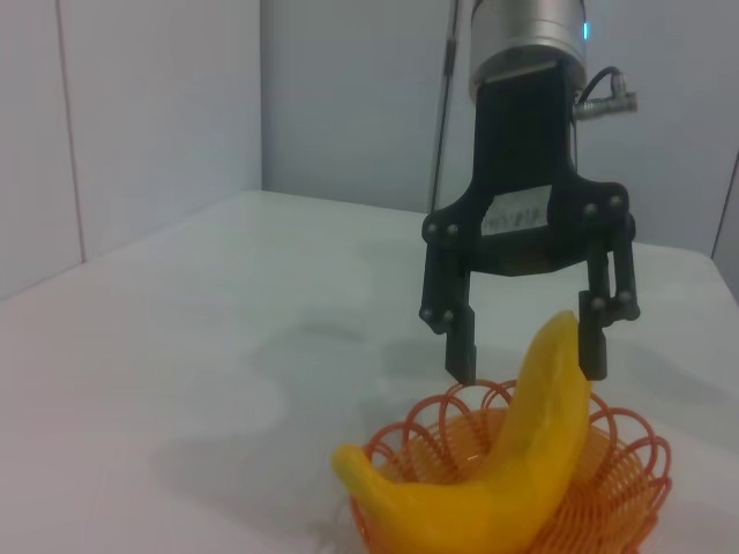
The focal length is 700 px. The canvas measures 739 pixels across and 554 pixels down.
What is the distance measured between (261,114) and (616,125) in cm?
44.6

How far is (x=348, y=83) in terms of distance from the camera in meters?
0.892

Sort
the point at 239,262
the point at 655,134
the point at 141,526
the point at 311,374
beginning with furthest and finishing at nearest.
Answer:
1. the point at 655,134
2. the point at 239,262
3. the point at 311,374
4. the point at 141,526

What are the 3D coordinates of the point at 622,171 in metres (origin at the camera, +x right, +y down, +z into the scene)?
(0.306, -0.128, 0.830)

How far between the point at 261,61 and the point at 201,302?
44.9 centimetres

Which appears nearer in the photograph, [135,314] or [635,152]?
[135,314]

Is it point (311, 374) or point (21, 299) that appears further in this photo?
point (21, 299)

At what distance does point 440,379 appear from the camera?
19.21 inches

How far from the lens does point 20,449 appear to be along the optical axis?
39.4 cm

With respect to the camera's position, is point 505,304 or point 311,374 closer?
point 311,374

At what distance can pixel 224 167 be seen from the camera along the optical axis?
0.865m

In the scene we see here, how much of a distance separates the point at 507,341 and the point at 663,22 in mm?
444

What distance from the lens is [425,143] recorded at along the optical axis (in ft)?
2.906

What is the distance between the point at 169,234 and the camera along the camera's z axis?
749 millimetres

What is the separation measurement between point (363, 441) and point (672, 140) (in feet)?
1.912

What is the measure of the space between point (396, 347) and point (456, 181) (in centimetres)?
41.2

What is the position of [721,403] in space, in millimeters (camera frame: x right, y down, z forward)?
(241, 83, 477)

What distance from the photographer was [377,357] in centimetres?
51.3

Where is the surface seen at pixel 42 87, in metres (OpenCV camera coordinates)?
(-0.256, -0.155, 0.569)

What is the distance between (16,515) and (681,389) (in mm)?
418

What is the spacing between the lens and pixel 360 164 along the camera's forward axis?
3.030ft

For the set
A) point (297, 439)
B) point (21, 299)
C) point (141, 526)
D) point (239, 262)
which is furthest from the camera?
point (239, 262)

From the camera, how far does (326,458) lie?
0.397m
